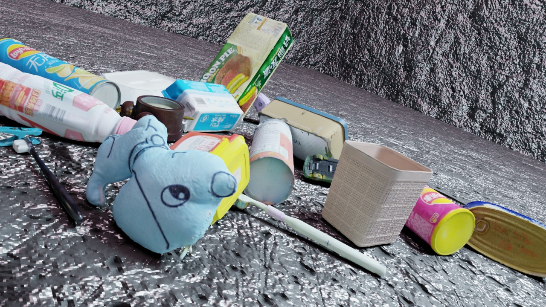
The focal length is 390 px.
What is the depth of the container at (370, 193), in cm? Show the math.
Edges: (392, 149), (346, 237)
Actual span ≈ 12.9 cm
Span in pixels = √((392 - 346)² + (237 - 149)²) = 99 px
Distance = focal length · actual span / span in pixels = 390 · 12.9 / 99 = 50.8 cm
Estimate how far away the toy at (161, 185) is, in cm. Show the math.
Edges: (101, 143), (211, 224)
Actual span ≈ 12.7 cm
Span in pixels = √((211 - 101)² + (224 - 143)²) = 137 px
Distance = focal length · actual span / span in pixels = 390 · 12.7 / 137 = 36.2 cm
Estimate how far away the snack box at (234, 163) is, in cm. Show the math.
Edges: (187, 132), (228, 209)
Actual span ≈ 9.7 cm
Span in pixels = √((228 - 187)² + (209 - 132)²) = 87 px
Distance = focal length · actual span / span in pixels = 390 · 9.7 / 87 = 43.5 cm
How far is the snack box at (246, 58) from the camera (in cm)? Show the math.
Edges: (286, 24), (233, 98)
Actual span ≈ 20.0 cm
Span in pixels = √((286 - 233)² + (98 - 24)²) = 91 px
Distance = focal length · actual span / span in pixels = 390 · 20.0 / 91 = 85.7 cm
